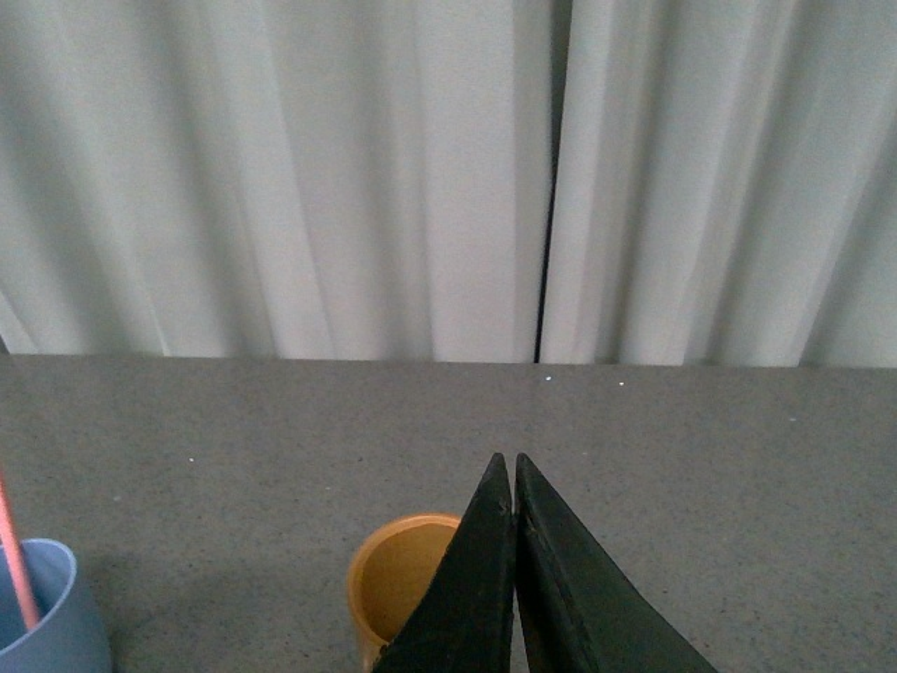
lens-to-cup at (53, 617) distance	27.8 centimetres
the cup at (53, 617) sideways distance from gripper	20.7 centimetres left
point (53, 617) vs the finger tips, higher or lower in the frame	lower
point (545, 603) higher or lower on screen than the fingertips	lower
